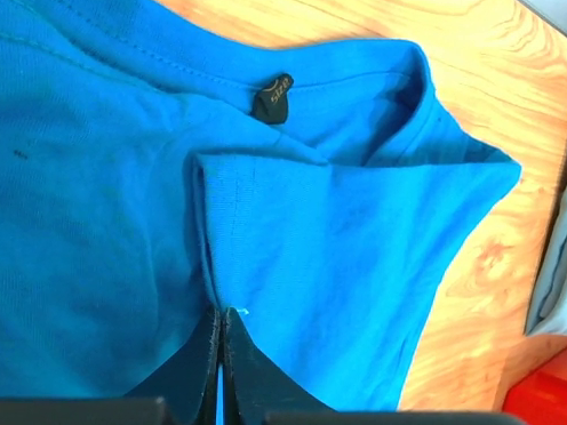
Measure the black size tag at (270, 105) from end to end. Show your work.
Real size ≈ 1.4 cm
Edge pixels: (267, 124), (275, 79)
Size in the image = sqrt((275 - 267)^2 + (124 - 79)^2) = 46 px
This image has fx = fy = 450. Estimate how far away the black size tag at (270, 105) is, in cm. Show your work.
Distance from the camera = focal length * real size / size in the image = 450 * 1.4 / 46 = 13.7 cm
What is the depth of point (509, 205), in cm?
30.9
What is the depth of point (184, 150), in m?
0.133
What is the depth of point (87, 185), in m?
0.115
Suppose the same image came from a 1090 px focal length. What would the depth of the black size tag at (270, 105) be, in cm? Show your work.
Distance from the camera = focal length * real size / size in the image = 1090 * 1.4 / 46 = 33.2 cm
